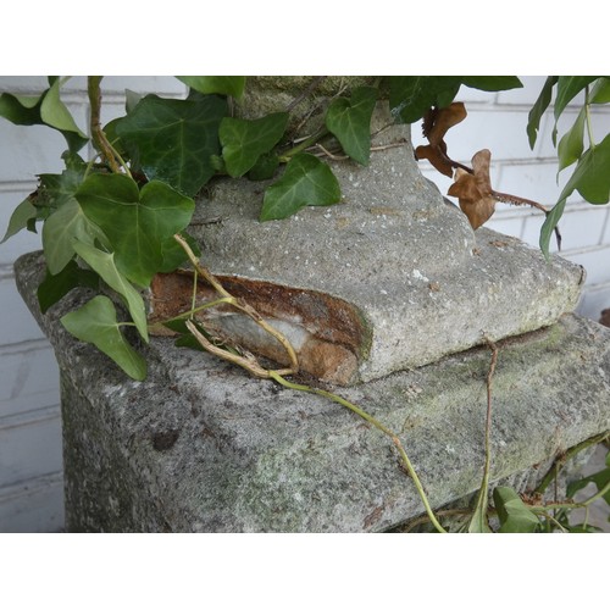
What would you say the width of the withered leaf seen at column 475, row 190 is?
0.034 metres
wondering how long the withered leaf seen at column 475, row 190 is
0.062 metres
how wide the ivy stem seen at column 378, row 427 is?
0.005 metres
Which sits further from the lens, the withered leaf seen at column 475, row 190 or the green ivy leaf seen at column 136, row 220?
the withered leaf
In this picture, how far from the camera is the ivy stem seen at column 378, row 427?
0.710 metres
